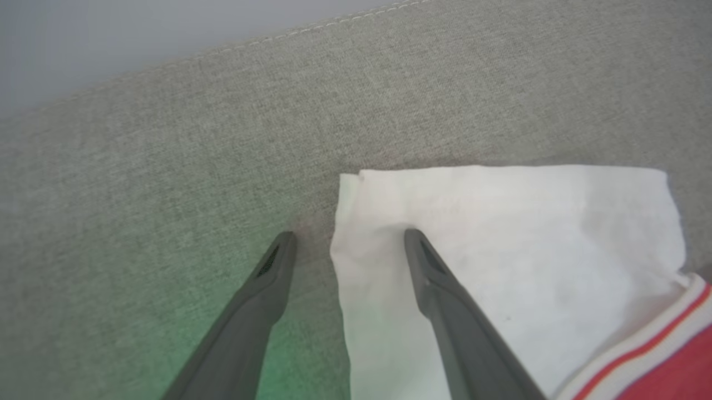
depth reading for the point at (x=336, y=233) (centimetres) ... 10.8
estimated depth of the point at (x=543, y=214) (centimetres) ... 11.1
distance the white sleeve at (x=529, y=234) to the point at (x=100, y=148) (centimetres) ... 18.1
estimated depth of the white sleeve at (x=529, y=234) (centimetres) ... 11.1
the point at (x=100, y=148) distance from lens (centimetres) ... 10.9
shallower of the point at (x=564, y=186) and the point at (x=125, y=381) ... point at (x=125, y=381)
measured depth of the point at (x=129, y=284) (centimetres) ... 9.7
